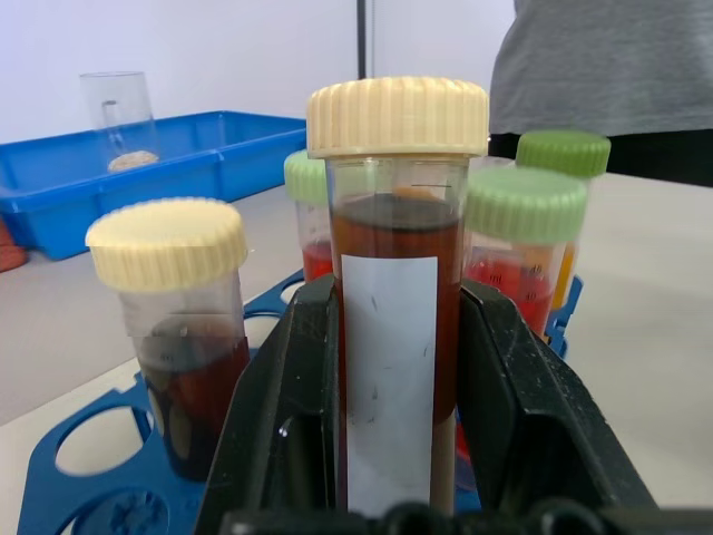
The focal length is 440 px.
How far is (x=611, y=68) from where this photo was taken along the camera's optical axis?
683 millimetres

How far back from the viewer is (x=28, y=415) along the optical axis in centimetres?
20.1

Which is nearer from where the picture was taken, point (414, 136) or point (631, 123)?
point (414, 136)

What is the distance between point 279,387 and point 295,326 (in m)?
0.013

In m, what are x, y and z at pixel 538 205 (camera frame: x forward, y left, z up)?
(0.116, -0.048, 0.017)

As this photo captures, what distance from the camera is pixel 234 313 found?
11.6 centimetres

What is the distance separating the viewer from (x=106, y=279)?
105 mm

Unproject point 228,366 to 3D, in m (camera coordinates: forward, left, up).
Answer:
(0.119, 0.034, -0.026)

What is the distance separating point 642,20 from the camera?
2.119 ft

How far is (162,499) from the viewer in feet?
0.399

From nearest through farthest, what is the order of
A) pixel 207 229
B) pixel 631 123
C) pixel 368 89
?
pixel 368 89 → pixel 207 229 → pixel 631 123

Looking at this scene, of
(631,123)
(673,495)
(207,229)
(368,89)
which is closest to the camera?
(368,89)

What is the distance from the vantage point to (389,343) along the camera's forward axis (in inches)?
3.03

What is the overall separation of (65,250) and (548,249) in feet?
1.211

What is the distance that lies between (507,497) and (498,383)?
0.017 m

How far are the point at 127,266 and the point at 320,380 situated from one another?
63 millimetres

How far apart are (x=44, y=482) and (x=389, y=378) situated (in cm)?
11.4

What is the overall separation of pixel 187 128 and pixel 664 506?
0.648 m

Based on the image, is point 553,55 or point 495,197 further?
point 553,55

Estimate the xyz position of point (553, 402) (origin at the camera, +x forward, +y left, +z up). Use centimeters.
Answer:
(6.0, -2.7, -1.8)

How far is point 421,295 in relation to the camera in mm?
75

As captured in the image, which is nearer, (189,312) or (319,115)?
(319,115)

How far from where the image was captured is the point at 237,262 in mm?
108
